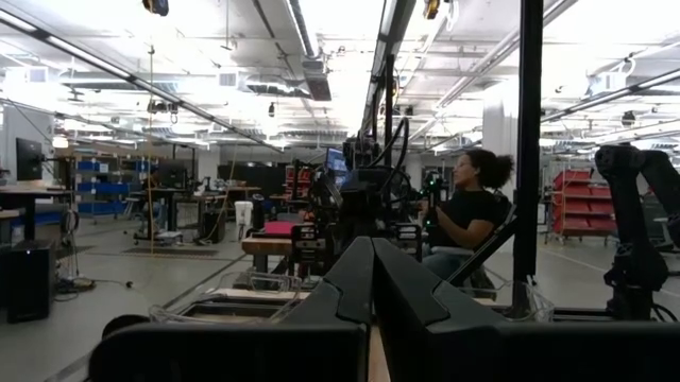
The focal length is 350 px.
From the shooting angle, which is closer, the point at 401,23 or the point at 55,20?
the point at 401,23

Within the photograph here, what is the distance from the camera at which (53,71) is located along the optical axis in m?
4.692

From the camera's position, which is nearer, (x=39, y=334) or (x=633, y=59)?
(x=39, y=334)

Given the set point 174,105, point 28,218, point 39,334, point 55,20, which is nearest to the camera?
point 39,334

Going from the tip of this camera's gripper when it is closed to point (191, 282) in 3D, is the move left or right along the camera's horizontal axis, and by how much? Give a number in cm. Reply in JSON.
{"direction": "left", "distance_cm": 157.2}

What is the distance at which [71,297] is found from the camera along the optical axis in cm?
321.1

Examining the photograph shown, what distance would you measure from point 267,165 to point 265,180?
261 millimetres

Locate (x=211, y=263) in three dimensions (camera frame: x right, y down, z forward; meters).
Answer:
(-1.648, 0.883, 4.349)

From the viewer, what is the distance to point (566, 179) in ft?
17.811

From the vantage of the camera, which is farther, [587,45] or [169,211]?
[169,211]

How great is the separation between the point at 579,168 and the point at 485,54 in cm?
269.9

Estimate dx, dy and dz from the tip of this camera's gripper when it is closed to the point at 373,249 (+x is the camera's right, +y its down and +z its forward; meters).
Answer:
(-0.002, -0.004, -0.015)

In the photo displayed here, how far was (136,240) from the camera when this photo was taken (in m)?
5.240

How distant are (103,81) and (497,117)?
545.5 centimetres

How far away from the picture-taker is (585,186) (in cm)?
543.5

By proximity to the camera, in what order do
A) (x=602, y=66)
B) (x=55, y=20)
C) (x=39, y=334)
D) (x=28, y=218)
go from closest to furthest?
(x=39, y=334)
(x=28, y=218)
(x=55, y=20)
(x=602, y=66)

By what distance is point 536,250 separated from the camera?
73.7cm

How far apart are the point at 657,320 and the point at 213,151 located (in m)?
5.770

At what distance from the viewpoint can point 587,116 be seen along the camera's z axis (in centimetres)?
521.3

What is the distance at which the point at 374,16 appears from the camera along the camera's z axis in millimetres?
3530

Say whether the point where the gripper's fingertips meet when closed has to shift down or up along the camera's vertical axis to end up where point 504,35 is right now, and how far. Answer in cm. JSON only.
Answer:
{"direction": "up", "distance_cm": 180.1}

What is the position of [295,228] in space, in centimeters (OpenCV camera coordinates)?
(-6.9, 5.2, 51.4)

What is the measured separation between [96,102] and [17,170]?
2.170 meters

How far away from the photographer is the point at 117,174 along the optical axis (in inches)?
210.54

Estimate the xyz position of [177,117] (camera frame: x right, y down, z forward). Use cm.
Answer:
(-260.7, -121.9, 544.4)

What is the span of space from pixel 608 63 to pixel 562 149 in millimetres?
1532

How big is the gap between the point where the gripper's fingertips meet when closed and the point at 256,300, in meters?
0.763
